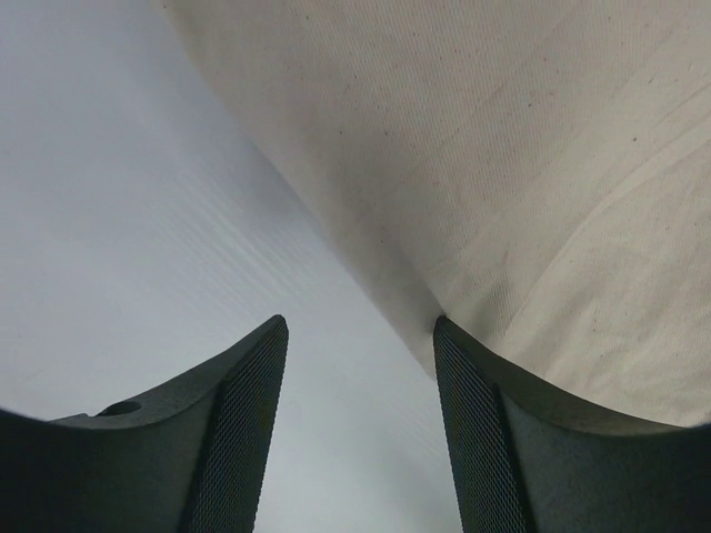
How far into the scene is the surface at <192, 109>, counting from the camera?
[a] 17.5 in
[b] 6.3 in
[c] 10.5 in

b

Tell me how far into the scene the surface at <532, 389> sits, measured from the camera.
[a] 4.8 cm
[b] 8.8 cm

b

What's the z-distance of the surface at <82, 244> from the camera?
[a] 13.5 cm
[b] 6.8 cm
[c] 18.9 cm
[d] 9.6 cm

c

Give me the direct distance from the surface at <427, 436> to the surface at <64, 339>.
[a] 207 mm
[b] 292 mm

a

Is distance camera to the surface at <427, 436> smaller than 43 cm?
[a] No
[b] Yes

b

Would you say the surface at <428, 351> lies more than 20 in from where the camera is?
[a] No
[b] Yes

a

